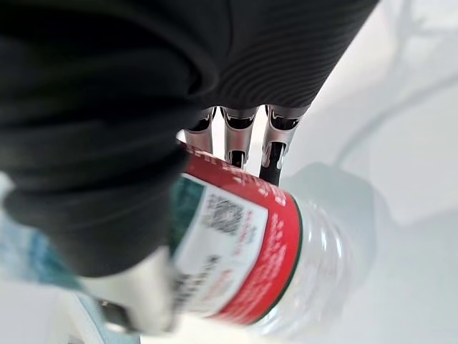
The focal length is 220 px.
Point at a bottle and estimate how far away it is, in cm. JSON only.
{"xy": [261, 259], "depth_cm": 7.6}
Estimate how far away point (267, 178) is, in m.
0.143
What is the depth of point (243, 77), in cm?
6.7
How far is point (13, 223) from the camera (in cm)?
5.9
